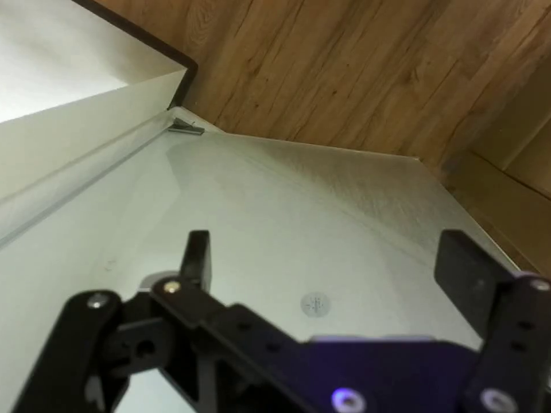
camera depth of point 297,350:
3.3in.
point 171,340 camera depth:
4.5in.
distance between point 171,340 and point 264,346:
1.5in.
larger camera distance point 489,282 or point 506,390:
Point 489,282.
